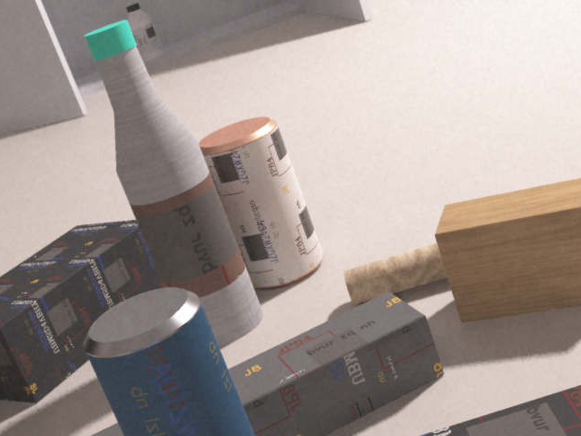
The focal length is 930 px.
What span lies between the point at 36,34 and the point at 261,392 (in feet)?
4.688

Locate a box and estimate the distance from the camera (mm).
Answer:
(43, 312), 681 mm

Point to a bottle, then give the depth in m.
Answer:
[172,191], 0.621 m

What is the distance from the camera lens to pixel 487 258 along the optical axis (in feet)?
1.817

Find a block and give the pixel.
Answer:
(530, 250)

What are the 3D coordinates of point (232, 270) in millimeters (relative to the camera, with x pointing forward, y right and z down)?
(653, -41, 37)

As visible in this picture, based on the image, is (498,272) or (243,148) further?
(243,148)

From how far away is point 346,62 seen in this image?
4.739ft

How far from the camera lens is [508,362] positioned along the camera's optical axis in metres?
0.519

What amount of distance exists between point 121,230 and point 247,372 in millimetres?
286

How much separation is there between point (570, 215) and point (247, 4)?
1.875 m

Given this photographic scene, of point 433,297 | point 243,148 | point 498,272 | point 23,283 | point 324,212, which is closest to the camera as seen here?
point 498,272

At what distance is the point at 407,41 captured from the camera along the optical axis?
1437 millimetres

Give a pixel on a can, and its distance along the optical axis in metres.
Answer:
(262, 202), 0.692 metres

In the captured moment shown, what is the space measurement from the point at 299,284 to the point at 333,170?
0.262m

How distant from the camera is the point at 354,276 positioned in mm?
635

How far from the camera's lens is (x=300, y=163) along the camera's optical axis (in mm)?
1015

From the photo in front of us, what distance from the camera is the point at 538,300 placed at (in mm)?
556

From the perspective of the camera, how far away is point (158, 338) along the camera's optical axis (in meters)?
0.375

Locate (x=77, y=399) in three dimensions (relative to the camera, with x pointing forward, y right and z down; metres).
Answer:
(0.656, -0.151, 0.128)
